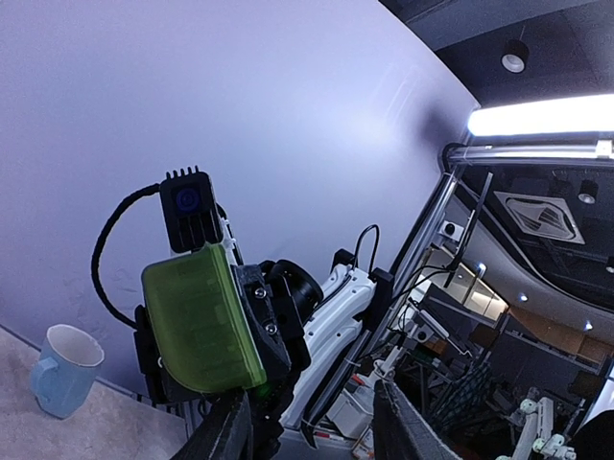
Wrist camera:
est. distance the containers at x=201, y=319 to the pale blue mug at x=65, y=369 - 0.37 m
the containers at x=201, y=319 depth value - 0.08 m
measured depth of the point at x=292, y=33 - 0.56 m
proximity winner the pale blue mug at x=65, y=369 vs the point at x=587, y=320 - the pale blue mug at x=65, y=369
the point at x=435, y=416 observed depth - 2.60 m
